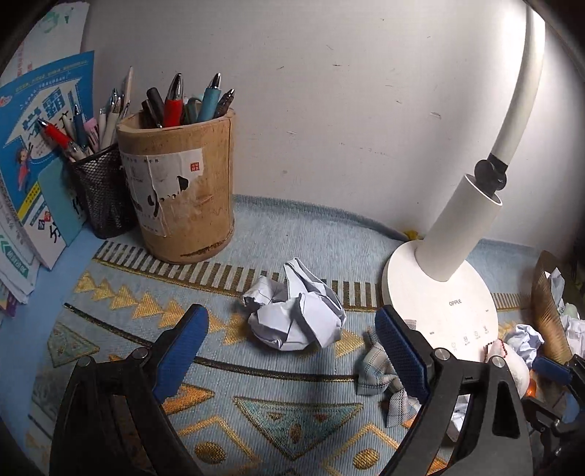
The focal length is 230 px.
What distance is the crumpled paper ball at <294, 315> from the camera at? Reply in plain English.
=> Approximately 12.2 centimetres.
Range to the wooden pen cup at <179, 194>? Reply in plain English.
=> I'd estimate 13.8 centimetres.
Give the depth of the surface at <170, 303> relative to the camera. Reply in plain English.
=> Its depth is about 15.7 centimetres.
